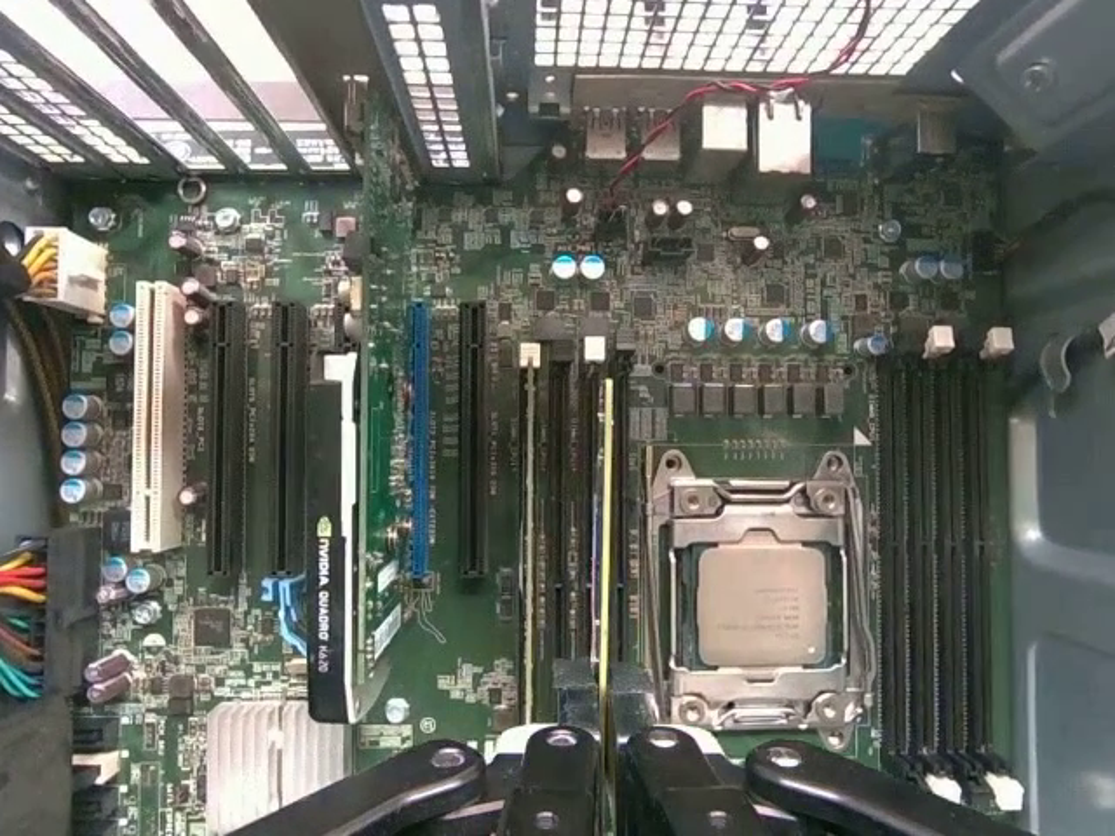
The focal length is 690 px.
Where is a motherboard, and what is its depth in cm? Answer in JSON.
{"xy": [478, 436], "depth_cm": 22.8}
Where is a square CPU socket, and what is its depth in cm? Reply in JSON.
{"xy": [760, 593], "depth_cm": 22.8}
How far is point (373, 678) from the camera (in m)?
0.18
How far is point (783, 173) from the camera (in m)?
0.21
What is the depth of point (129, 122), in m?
0.19
